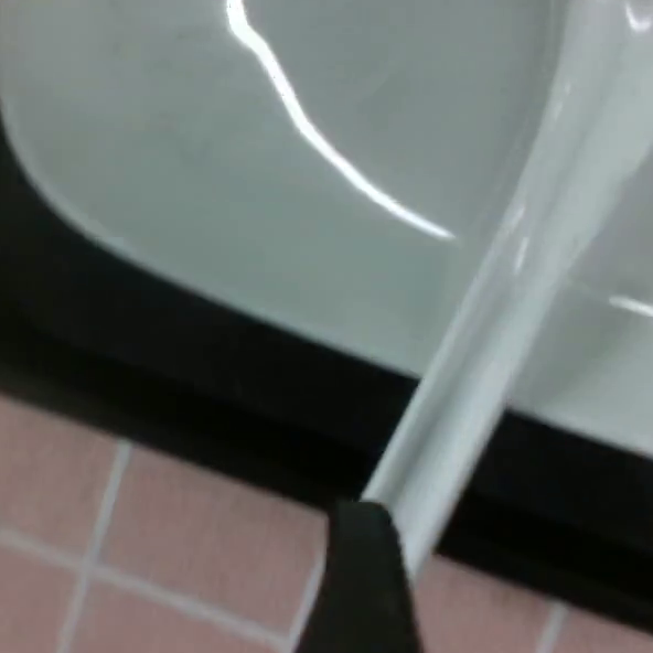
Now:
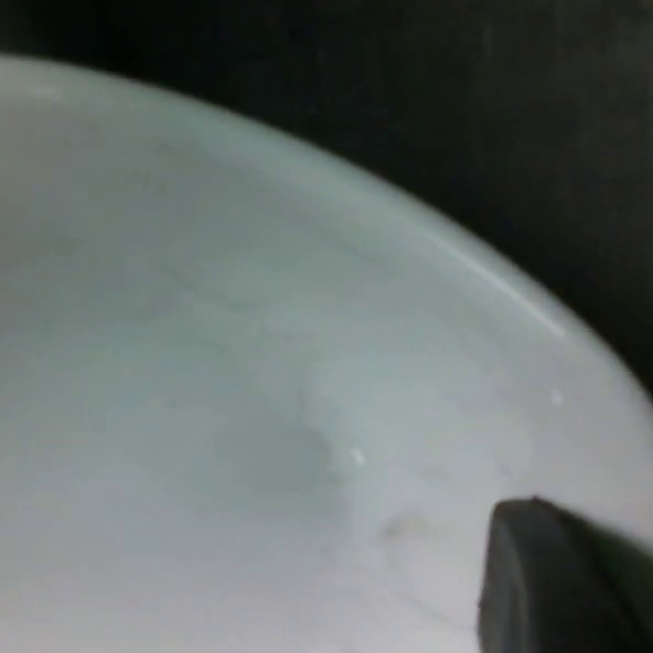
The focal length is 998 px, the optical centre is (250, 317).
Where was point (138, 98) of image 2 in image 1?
out of view
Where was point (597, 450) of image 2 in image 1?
out of view
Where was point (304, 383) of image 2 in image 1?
out of view
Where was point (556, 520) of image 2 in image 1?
on the gripper
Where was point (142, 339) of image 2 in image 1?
out of view
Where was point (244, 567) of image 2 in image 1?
out of view
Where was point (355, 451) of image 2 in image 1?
out of view
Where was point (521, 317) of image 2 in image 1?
out of view
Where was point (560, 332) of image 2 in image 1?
out of view
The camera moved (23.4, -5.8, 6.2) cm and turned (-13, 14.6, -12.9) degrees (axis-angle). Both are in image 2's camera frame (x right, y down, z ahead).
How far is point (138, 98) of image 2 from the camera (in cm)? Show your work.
In image 1: out of view, so can't triangulate
Depth by eye ≈ 10.5 cm
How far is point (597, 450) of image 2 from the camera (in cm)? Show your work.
In image 1: out of view, so can't triangulate
Depth by eye ≈ 11.5 cm
